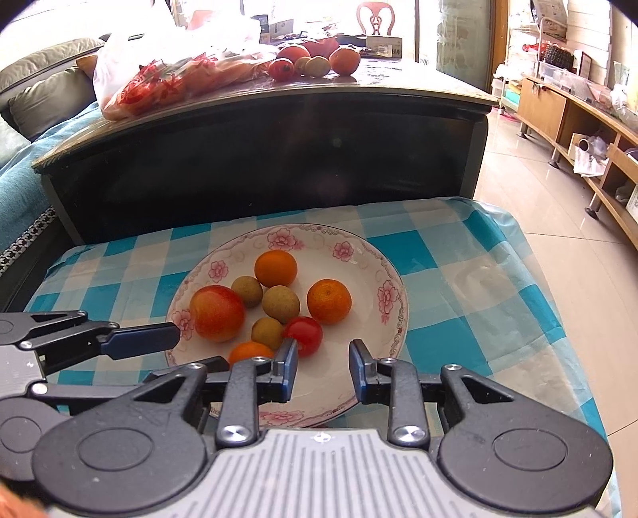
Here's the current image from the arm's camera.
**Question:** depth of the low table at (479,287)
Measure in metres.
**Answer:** 0.225 m

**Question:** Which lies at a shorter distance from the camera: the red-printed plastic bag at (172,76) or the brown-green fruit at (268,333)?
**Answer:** the brown-green fruit

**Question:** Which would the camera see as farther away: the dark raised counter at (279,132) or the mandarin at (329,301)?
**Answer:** the dark raised counter

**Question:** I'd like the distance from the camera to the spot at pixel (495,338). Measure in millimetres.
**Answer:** 192 mm

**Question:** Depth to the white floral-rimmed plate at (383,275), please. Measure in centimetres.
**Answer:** 21.5 cm

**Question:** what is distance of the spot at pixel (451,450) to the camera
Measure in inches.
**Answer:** 2.0 in

